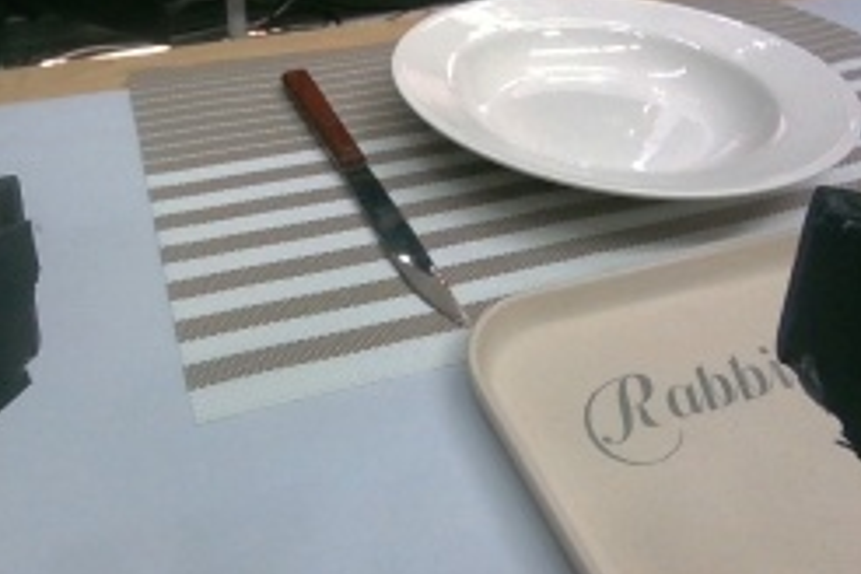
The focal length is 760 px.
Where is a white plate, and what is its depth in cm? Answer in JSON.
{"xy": [628, 96], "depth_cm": 40.4}
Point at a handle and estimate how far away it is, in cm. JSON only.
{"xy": [306, 99], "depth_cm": 40.1}
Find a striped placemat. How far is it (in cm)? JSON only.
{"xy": [302, 323], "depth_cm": 27.7}
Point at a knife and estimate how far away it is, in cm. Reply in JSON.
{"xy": [400, 243], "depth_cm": 31.0}
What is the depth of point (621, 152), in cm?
36.0
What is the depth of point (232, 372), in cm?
25.8
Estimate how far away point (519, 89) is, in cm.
40.9
